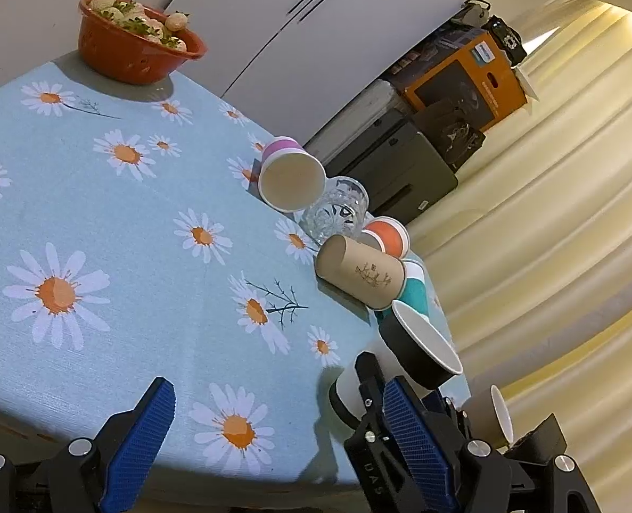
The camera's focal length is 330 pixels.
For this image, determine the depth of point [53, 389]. ~10.8 cm
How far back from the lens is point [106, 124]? ~24.6 cm
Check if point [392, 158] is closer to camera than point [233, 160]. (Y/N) N
